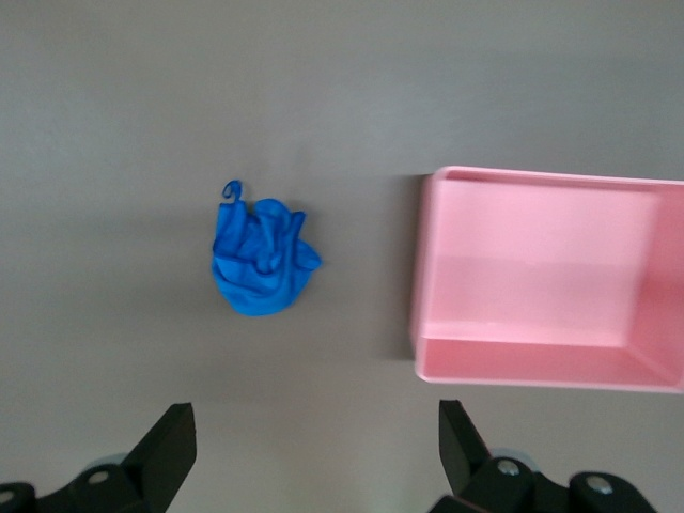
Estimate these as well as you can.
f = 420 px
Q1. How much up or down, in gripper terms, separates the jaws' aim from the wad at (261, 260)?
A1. Up: 0.7 inches.

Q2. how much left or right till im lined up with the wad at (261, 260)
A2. Left: 3.4 inches.

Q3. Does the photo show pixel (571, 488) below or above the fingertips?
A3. Below.

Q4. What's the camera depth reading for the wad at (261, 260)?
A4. About 19.7 inches.

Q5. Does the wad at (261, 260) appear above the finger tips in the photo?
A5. Yes.

